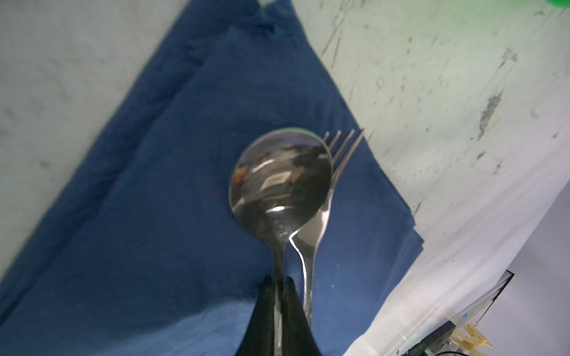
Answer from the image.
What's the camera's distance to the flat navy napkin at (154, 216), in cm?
6.2
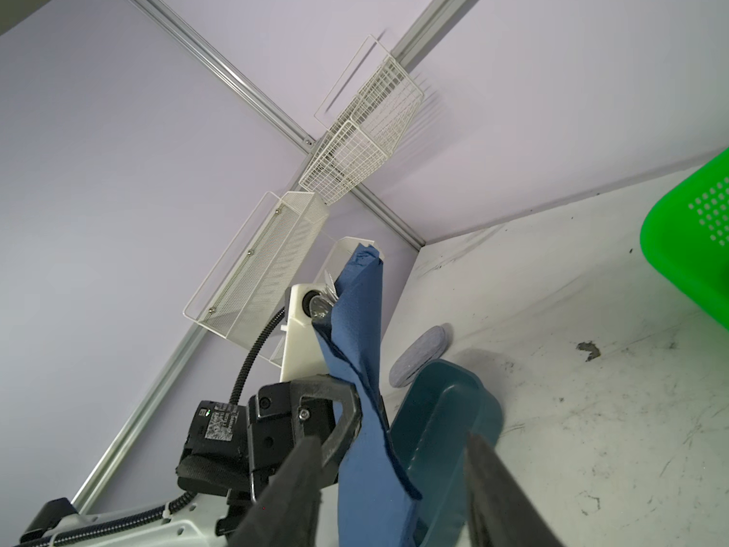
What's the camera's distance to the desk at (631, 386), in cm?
35.4
